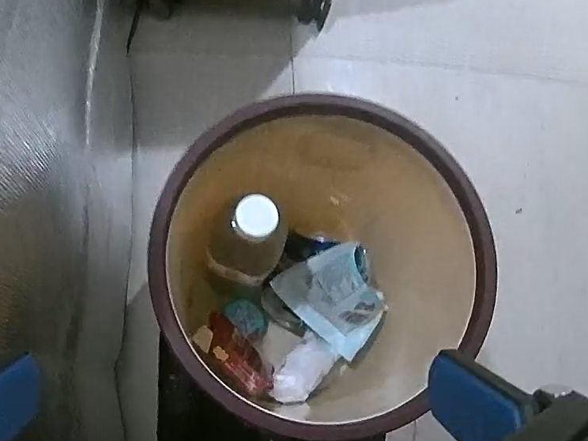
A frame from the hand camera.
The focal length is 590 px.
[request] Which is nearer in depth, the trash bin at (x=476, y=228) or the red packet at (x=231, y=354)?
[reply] the trash bin
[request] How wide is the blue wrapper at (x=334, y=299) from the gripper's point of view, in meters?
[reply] 0.10 meters
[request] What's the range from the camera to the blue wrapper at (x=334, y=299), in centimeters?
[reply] 55 centimeters
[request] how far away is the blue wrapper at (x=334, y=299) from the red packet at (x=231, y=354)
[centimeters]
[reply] 11 centimeters
